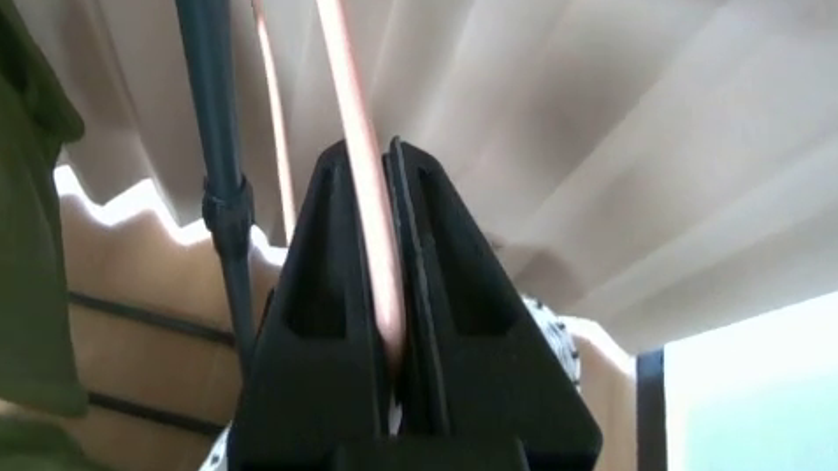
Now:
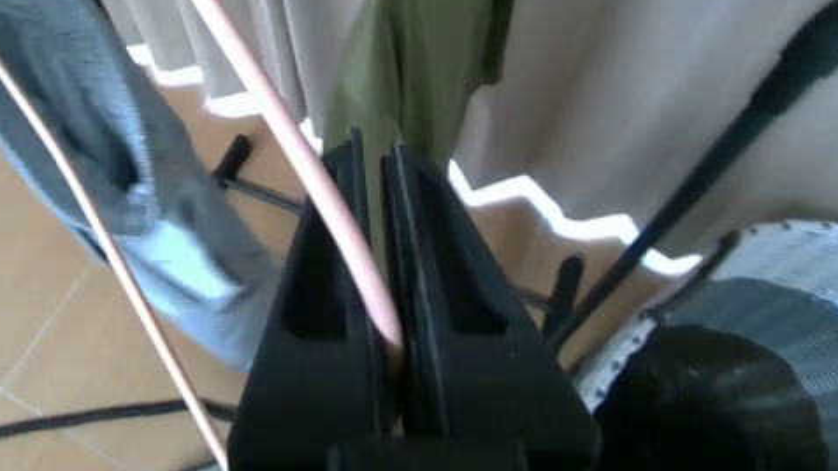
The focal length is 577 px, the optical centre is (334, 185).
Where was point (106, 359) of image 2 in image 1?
out of view
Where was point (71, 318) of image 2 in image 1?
out of view
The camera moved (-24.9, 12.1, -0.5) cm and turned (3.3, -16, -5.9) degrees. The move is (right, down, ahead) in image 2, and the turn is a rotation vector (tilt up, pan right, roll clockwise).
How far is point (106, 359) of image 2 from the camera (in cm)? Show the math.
In image 1: out of view, so can't triangulate
Depth by eye ≈ 108.7 cm
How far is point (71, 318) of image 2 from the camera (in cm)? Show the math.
In image 1: out of view, so can't triangulate
Depth by eye ≈ 113.3 cm
